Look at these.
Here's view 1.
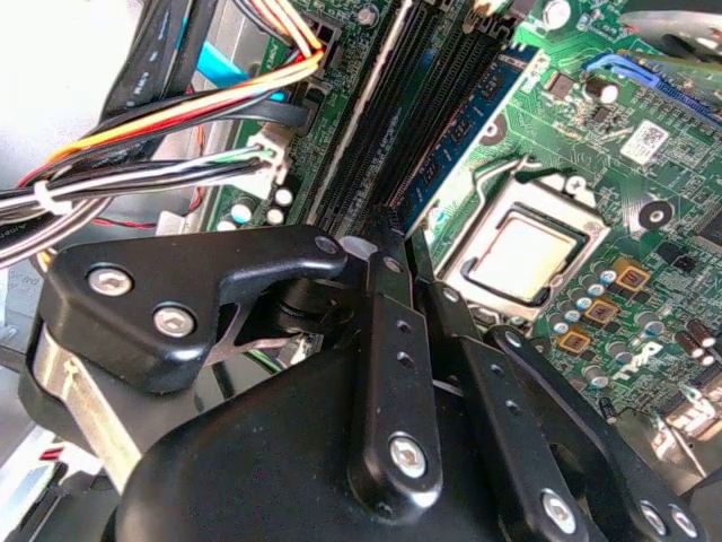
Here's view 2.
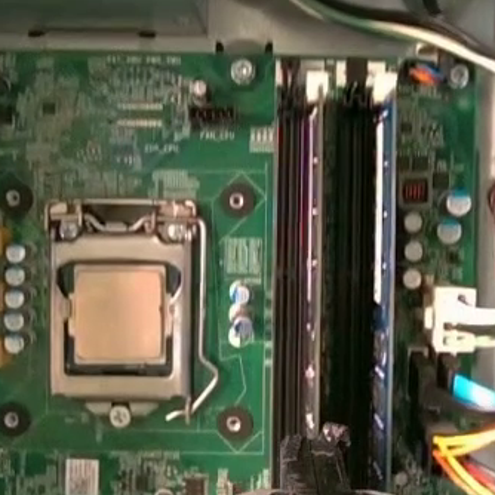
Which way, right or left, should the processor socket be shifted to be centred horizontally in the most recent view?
right
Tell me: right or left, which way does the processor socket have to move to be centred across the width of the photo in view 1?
left
